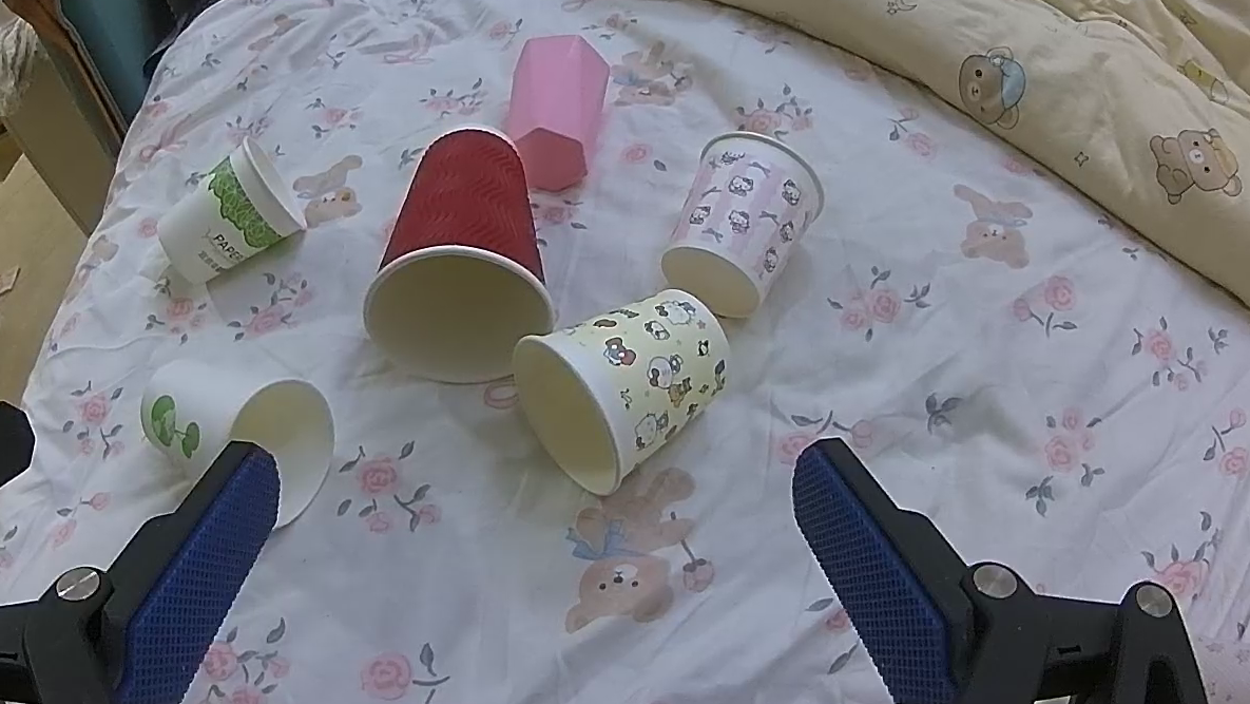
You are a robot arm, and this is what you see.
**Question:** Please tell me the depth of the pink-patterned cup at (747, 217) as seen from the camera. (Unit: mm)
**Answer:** It's roughly 290 mm from the lens.

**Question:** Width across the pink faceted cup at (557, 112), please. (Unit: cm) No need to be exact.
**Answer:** My estimate is 6 cm.

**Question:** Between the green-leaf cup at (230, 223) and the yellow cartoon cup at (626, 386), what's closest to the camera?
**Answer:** The yellow cartoon cup is closer to the camera.

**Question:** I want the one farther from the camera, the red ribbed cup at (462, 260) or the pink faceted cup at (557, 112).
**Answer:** The pink faceted cup is further.

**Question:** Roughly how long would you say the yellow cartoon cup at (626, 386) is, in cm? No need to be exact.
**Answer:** About 9 cm.

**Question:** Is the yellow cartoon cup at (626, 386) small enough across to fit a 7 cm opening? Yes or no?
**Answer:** Yes.

